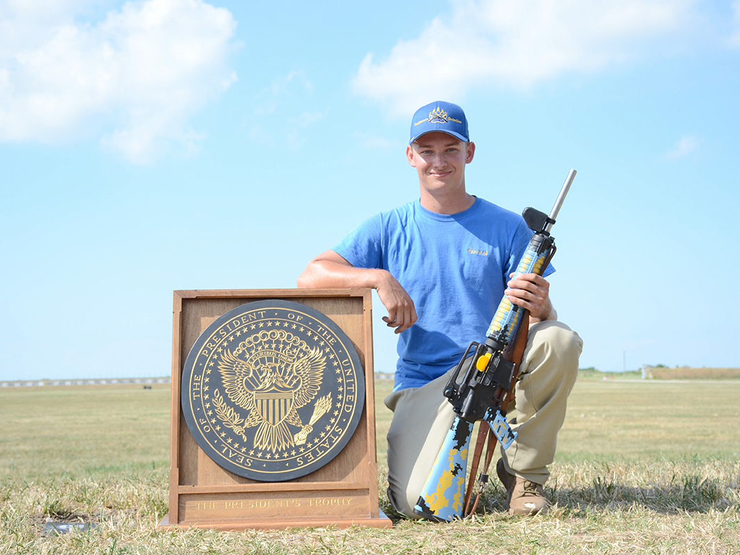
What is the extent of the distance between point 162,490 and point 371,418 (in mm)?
1773

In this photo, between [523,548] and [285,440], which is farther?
[285,440]

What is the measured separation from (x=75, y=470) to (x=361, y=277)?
715 centimetres

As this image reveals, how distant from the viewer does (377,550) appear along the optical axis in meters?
2.81

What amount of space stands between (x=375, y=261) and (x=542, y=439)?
146cm

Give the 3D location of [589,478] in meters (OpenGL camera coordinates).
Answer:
(1.54, -1.41, -4.75)

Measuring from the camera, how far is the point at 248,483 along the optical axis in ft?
10.9

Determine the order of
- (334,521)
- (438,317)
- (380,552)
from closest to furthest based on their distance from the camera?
1. (380,552)
2. (334,521)
3. (438,317)

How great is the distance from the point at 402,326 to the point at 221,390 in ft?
3.31

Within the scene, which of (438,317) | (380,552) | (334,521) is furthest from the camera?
(438,317)

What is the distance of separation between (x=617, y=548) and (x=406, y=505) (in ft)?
3.70

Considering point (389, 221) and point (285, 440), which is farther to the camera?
point (389, 221)

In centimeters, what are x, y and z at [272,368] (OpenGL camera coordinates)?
(-49, -45, -340)

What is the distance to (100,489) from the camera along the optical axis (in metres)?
4.47

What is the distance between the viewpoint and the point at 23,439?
14563 millimetres

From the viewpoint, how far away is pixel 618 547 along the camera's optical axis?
9.19 feet

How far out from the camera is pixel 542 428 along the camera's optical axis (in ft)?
11.9

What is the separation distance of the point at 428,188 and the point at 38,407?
93.6 ft

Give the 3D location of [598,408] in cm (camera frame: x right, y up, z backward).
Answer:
(754, -433, -2242)

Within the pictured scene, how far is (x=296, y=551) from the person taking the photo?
2.77 meters

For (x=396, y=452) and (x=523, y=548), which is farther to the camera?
(x=396, y=452)

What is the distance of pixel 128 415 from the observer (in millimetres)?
21640

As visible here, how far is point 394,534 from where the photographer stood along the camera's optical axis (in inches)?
125
